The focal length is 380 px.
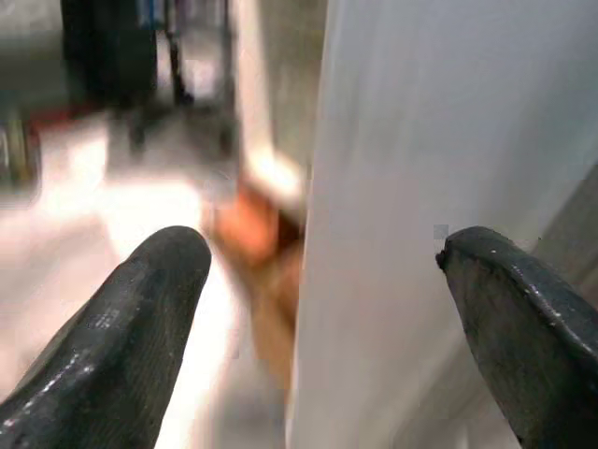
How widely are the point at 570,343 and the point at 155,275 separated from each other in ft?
0.24

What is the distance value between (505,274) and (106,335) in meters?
0.07

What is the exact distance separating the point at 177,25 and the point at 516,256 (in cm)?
132.7

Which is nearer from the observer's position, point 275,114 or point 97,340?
point 97,340

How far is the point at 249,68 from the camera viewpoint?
83.6 cm

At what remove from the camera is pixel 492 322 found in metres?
0.08

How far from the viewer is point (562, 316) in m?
0.06

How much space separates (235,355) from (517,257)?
915mm

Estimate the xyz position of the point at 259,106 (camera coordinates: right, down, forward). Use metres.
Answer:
(-0.091, -0.277, 0.889)

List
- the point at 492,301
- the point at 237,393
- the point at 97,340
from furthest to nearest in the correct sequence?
1. the point at 237,393
2. the point at 492,301
3. the point at 97,340

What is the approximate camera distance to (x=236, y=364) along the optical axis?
0.90 metres

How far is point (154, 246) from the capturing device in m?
0.08

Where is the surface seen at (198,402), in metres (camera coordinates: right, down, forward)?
(-0.224, 0.408, 0.849)

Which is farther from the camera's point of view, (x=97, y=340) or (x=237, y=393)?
(x=237, y=393)

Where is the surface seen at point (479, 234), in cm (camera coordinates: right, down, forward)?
(4.5, 0.3, 9.3)

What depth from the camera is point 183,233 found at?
9.7 cm

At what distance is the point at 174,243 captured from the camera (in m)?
0.09

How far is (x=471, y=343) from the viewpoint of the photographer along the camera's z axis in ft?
0.30

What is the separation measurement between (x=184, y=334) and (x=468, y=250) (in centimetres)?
6.9

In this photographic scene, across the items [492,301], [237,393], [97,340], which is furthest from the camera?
[237,393]

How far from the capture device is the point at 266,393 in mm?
851

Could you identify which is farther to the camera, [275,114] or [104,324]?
[275,114]

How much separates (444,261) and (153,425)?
3.11 inches
